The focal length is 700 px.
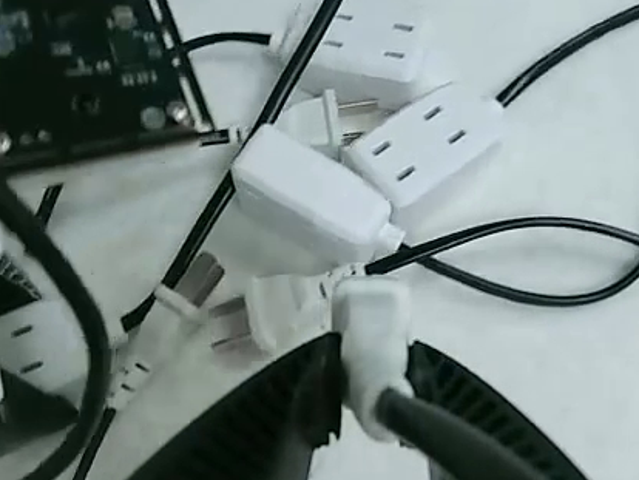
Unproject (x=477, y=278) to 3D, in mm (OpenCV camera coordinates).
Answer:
(51, 12, 223)

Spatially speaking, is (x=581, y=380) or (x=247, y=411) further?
(x=581, y=380)

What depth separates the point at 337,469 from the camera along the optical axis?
0.21 meters

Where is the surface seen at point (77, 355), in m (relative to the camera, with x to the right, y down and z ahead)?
(-0.071, 0.034, 0.214)

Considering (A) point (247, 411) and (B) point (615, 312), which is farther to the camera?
(B) point (615, 312)

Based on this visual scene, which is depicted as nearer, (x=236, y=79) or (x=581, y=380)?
(x=581, y=380)

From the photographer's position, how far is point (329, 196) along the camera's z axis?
21.8 cm

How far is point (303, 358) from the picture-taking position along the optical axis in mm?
126

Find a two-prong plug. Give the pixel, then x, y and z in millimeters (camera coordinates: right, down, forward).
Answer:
[365,329], at (8, 17, 129)

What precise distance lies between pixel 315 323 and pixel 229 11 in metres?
0.14

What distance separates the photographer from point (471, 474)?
7.3 centimetres

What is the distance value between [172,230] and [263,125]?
52 millimetres

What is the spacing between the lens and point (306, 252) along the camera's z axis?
0.24m

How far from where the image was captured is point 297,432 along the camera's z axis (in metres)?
0.11

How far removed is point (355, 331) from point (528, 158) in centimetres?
13.7

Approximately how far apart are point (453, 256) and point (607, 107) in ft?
0.26

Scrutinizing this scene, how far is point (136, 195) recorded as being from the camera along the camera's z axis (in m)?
0.26

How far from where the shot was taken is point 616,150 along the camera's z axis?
23.7cm
